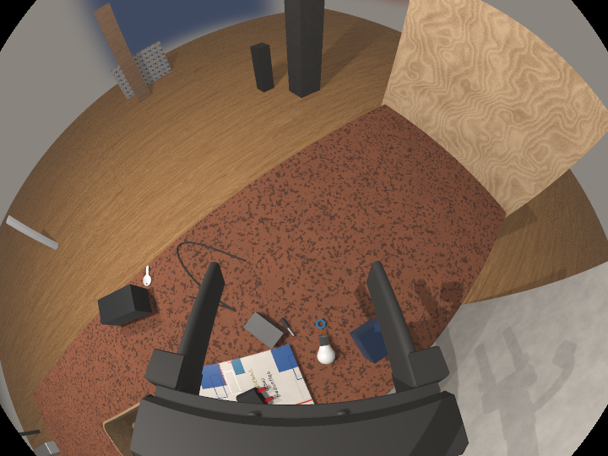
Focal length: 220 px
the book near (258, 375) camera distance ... 31.6 centimetres
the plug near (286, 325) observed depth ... 35.4 centimetres
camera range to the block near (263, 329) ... 33.8 centimetres
